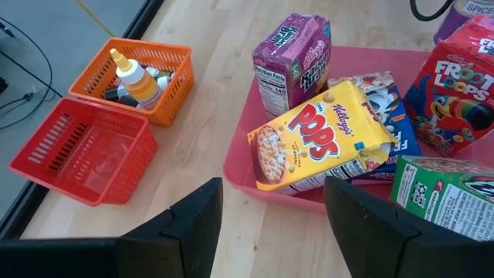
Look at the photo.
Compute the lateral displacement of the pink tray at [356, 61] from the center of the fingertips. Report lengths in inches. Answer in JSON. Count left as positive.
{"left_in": -5}
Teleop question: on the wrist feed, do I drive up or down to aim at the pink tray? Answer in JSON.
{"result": "up"}
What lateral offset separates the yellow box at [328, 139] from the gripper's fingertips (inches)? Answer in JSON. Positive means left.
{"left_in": -2}
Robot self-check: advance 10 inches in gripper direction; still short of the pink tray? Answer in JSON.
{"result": false}
